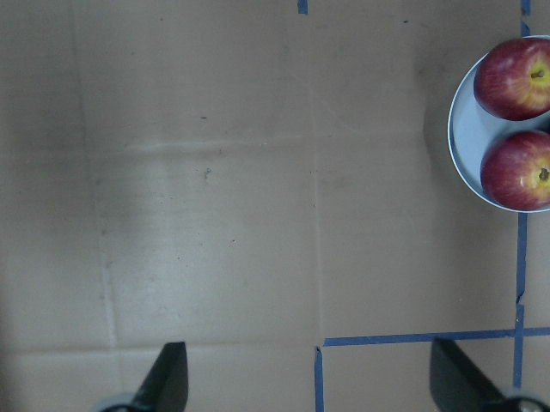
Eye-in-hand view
> Are the gripper fingertips closer than 70 centimetres to the apple located at [512, 75]? Write 1 for yes and 0 for no.
1
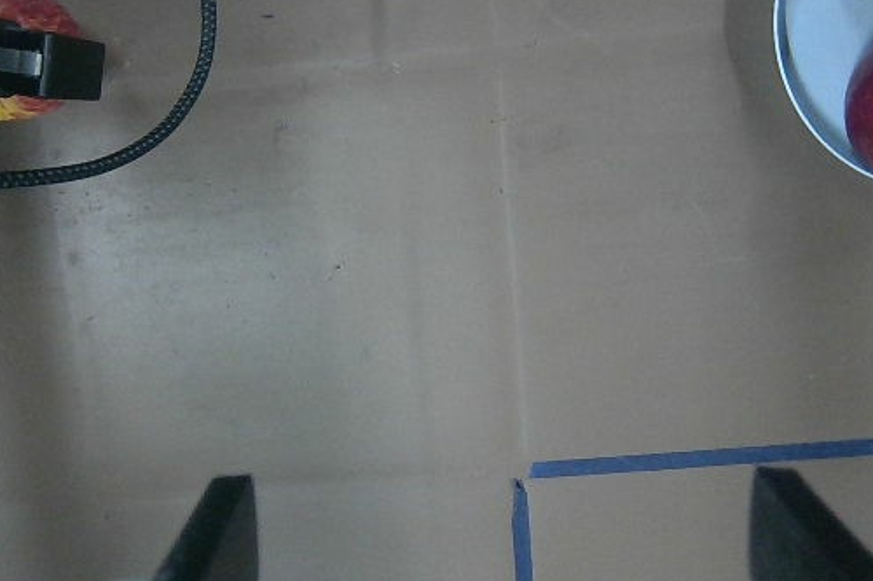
> Are the gripper fingertips closer than 90 centimetres to the plate located at [828, 20]? Write 1 for yes and 0 for no.
1
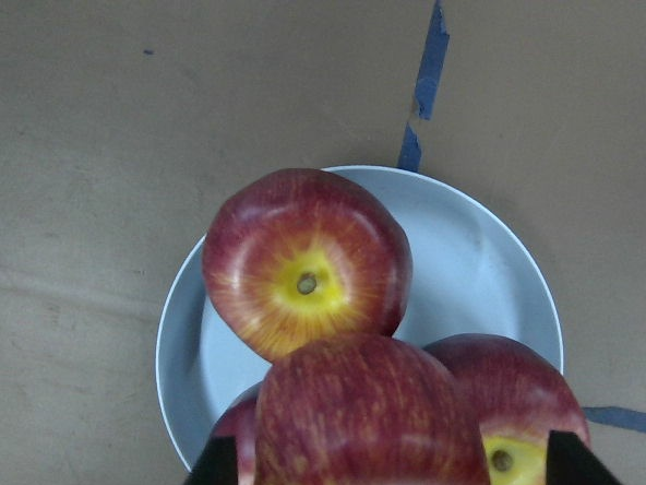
> Are the gripper fingertips closer than 5 centimetres to the plate located at [478, 283]? Write 1 for yes and 0 for no.
0
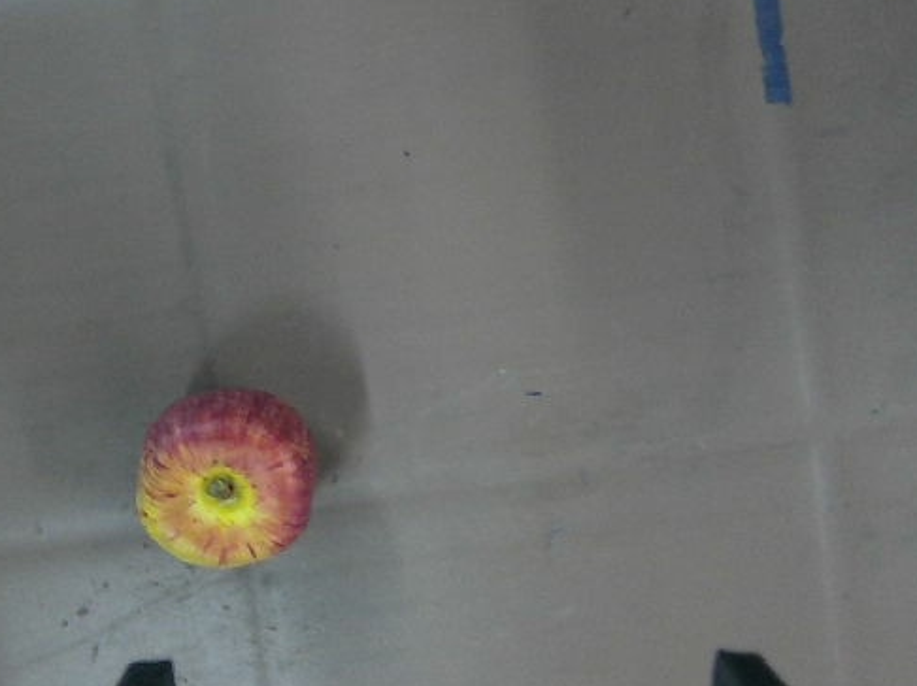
> Are the gripper fingertips closer than 7 centimetres to the apple located at [229, 455]? Write 1 for yes and 0 for no.
0
